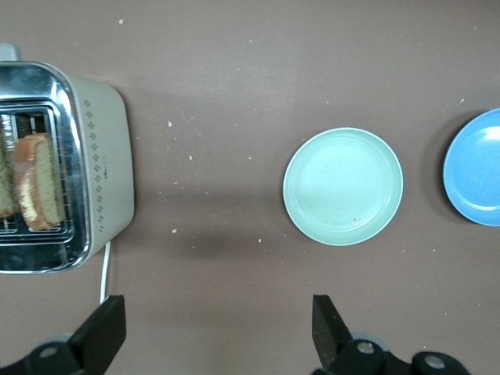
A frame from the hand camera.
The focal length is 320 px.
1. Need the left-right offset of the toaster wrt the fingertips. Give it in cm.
The left/right gap between the gripper fingers and the toaster measures 21.5 centimeters left.
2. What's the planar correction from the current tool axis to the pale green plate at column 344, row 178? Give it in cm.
The sideways and vertical offset from the gripper's axis to the pale green plate at column 344, row 178 is 18.6 centimeters right and 3.5 centimeters up.
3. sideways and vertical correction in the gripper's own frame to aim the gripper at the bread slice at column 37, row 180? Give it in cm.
In the gripper's frame, pointing the fingers straight at the bread slice at column 37, row 180 calls for a shift of 19.7 centimeters left and 5.0 centimeters up.
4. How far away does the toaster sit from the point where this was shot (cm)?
The camera is separated from the toaster by 34.5 centimeters.
